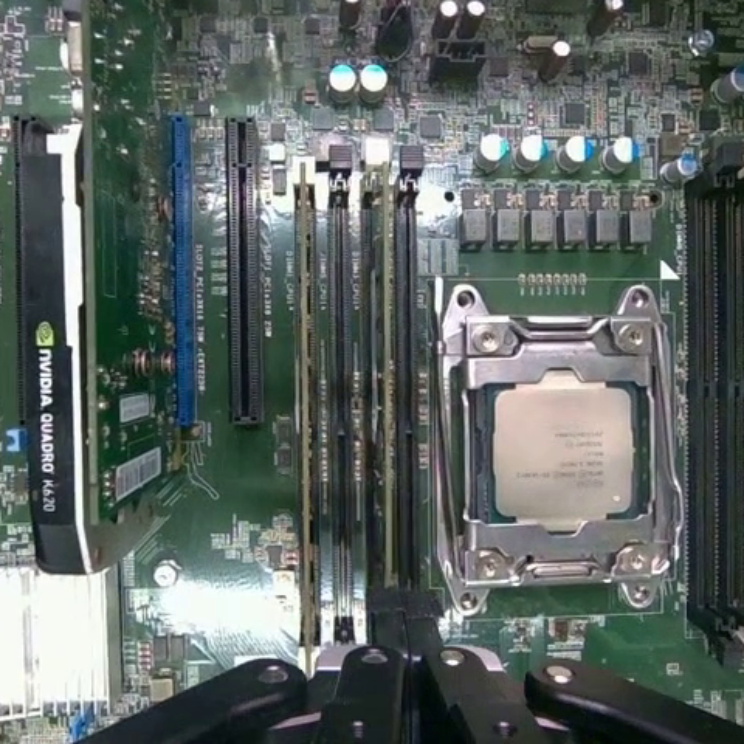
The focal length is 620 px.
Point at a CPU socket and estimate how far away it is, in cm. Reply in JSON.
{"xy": [558, 487], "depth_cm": 18.7}
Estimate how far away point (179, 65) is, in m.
0.18
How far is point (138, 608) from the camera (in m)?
0.19
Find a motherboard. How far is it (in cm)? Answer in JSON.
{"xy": [282, 309], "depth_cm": 18.8}
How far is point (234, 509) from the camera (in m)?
0.19
